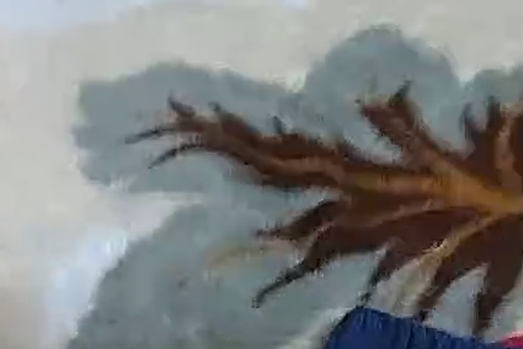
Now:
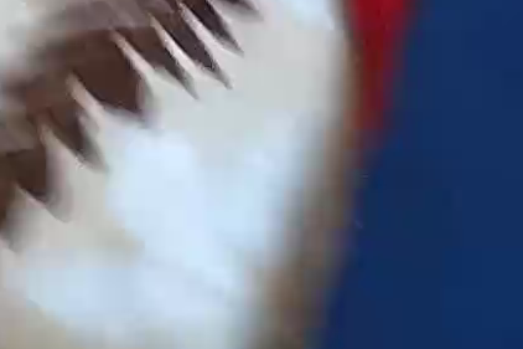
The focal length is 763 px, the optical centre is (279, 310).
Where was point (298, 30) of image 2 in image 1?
out of view
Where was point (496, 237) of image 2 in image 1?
out of view
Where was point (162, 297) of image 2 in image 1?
out of view
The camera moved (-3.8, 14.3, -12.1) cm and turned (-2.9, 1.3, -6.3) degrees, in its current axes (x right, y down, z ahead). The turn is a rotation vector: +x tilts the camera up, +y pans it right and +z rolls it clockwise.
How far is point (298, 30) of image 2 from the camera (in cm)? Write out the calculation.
Same point in image 1: out of view, so can't triangulate
Depth ≈ 23.0 cm
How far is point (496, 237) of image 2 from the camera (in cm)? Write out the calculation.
Same point in image 1: out of view, so can't triangulate
Depth ≈ 15.7 cm
